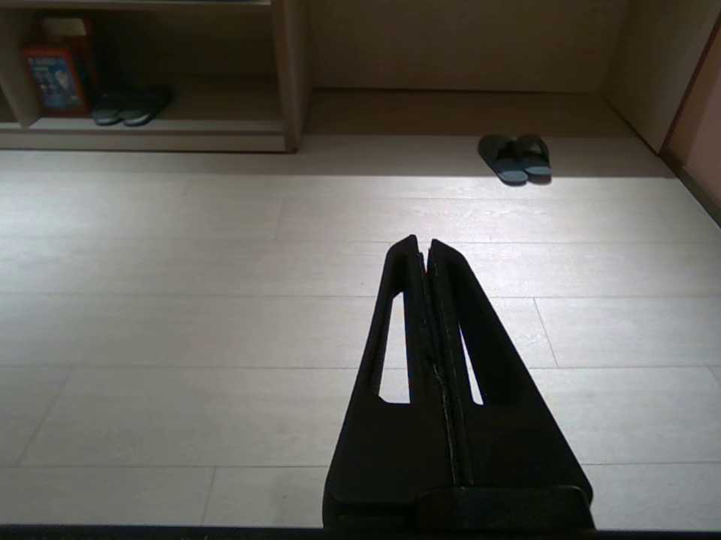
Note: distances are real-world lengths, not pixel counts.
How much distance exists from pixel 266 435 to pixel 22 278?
0.719 meters

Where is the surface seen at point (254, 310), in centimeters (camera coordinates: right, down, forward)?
(-22.1, 8.5, 104.1)

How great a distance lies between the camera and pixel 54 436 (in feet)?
2.701

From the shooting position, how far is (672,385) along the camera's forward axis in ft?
2.879

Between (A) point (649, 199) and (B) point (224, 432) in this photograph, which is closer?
(B) point (224, 432)

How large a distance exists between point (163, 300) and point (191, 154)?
66.1 centimetres

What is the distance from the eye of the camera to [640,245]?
3.927 feet

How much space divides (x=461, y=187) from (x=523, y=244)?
292 mm

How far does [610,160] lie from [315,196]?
3.135 ft

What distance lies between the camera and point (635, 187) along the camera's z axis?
139.9 cm

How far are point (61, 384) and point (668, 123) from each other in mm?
1748

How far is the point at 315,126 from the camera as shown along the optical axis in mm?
1697

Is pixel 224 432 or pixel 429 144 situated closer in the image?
pixel 224 432

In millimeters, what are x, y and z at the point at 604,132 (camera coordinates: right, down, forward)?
(865, -487, 1662)

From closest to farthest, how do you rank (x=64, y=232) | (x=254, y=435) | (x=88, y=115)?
(x=254, y=435) < (x=64, y=232) < (x=88, y=115)

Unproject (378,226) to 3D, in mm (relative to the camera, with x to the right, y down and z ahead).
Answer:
(48, -112, 1265)

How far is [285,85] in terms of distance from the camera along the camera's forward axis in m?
1.424

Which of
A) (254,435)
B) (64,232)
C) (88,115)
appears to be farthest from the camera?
(88,115)

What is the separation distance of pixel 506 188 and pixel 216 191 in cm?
83.3

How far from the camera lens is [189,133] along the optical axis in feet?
4.992

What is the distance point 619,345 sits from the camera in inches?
37.54

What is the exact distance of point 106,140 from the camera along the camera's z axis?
1.542 meters

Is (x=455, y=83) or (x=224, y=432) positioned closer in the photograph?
(x=224, y=432)
